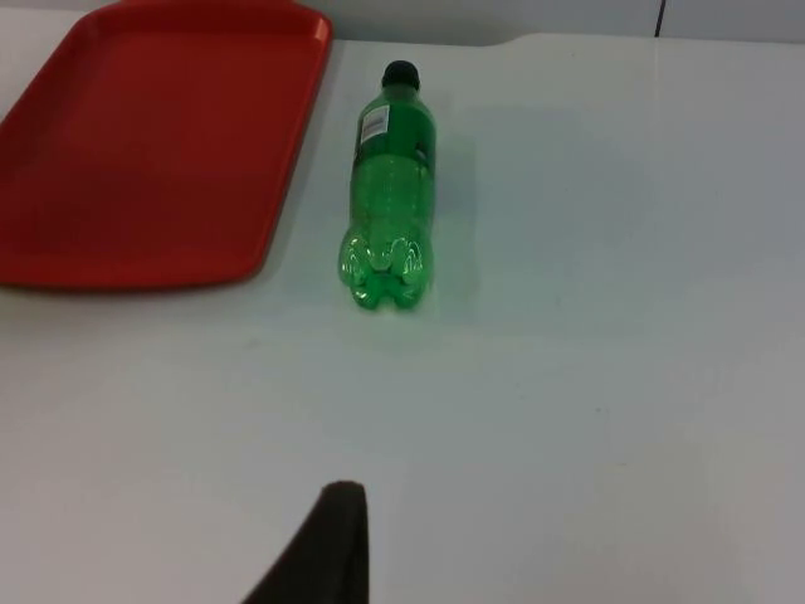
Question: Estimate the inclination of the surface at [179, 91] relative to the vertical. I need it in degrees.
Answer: 90

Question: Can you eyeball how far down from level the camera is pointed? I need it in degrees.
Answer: 48

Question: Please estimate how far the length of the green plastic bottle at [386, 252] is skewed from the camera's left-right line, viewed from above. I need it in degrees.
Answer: 87

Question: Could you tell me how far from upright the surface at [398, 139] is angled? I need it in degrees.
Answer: 75

